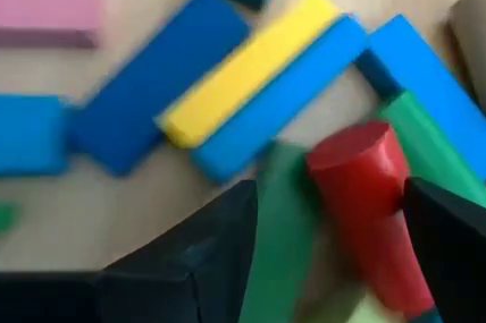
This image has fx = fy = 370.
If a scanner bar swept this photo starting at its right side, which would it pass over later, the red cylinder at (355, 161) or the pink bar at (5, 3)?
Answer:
the pink bar
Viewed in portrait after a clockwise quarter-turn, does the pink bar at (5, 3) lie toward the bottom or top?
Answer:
top
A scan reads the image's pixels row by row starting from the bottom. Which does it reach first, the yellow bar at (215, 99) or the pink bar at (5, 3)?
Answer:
the yellow bar
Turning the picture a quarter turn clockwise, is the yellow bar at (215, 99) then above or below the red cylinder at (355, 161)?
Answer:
above
